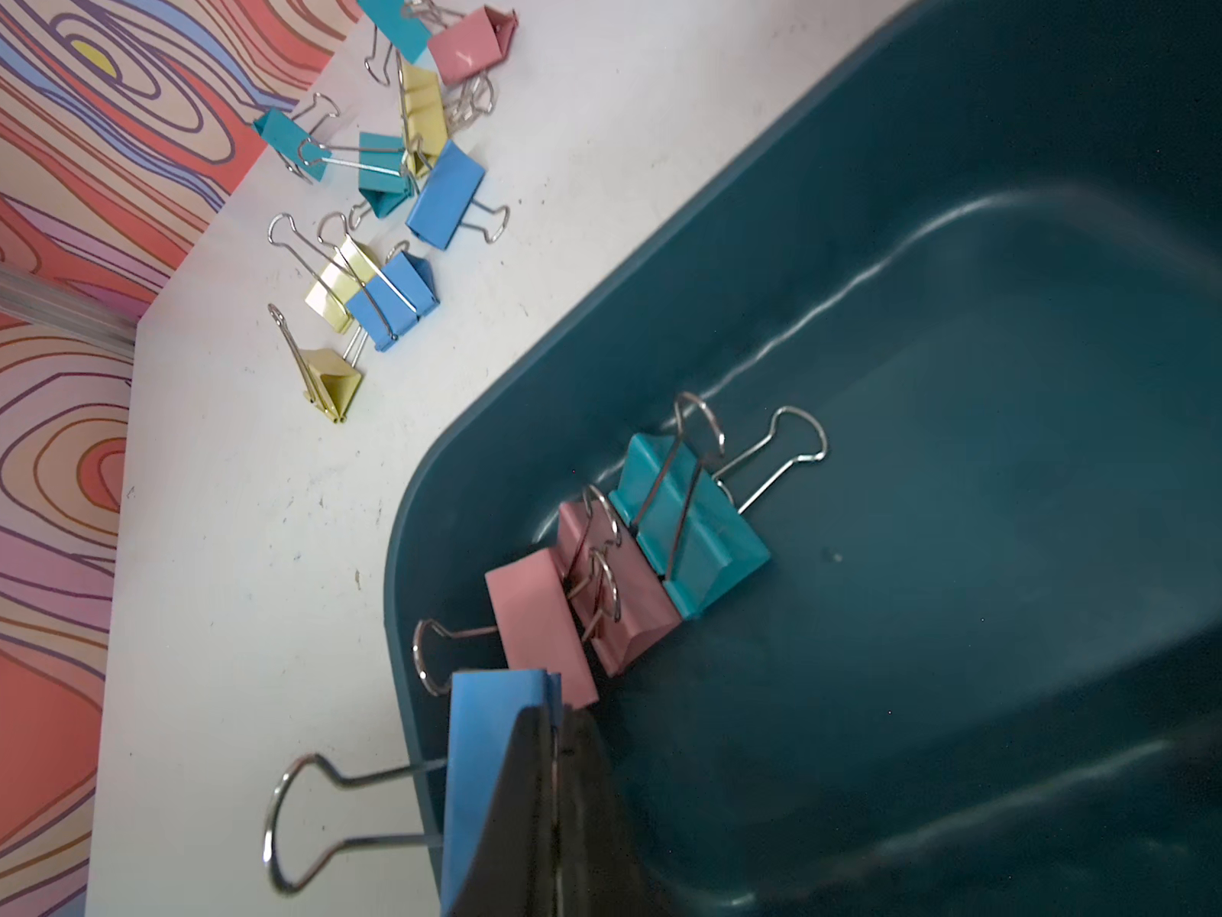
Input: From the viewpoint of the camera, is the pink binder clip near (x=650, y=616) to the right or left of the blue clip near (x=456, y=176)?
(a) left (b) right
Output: b
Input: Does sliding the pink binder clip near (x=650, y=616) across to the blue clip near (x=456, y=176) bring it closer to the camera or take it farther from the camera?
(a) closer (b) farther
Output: b
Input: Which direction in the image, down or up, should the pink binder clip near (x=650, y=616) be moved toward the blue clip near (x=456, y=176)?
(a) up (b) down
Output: a
